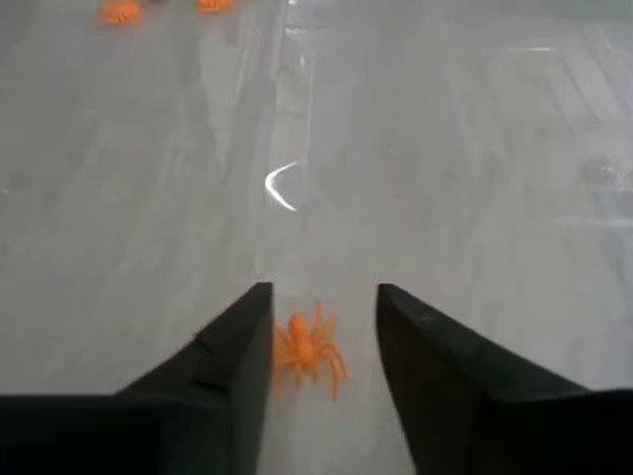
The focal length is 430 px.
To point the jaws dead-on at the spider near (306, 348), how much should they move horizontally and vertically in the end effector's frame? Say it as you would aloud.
One centimetre to the left / three centimetres down.
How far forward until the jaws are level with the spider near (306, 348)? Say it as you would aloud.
Two centimetres.
